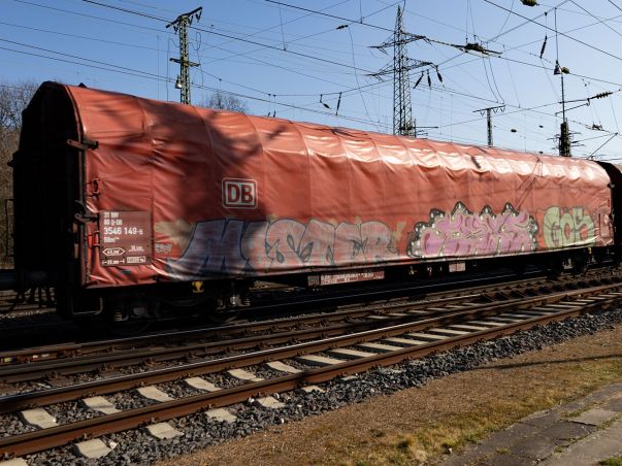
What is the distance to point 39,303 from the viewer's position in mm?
8931

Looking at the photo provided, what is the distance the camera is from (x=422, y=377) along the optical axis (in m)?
7.13

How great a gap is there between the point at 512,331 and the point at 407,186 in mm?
4074

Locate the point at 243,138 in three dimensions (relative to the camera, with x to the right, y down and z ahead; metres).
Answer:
(-1.21, -1.71, 9.85)

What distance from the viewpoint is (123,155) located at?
8.40 meters

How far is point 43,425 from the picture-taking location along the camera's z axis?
5494 mm

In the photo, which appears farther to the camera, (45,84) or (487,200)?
(487,200)

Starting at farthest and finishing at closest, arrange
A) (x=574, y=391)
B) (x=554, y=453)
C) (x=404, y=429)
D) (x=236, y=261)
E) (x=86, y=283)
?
(x=236, y=261) > (x=86, y=283) > (x=574, y=391) > (x=404, y=429) > (x=554, y=453)

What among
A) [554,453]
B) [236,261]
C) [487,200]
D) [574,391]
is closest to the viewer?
[554,453]

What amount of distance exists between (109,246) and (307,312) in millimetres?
5319

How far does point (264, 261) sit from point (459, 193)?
19.7 feet

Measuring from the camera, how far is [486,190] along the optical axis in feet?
47.0

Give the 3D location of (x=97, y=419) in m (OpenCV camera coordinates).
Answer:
(-2.07, 1.80, 5.26)

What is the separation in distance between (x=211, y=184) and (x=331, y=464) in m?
5.92

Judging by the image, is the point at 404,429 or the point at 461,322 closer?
the point at 404,429

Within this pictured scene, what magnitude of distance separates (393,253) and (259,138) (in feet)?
13.1

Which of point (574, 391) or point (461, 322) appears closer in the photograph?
point (574, 391)

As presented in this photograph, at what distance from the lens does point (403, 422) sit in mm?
5389

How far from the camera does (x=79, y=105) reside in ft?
26.8

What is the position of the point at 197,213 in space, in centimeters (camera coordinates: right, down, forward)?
(-191, -32, 916)

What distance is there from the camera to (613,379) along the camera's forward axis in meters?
6.48

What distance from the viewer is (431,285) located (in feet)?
57.1

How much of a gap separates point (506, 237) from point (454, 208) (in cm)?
244
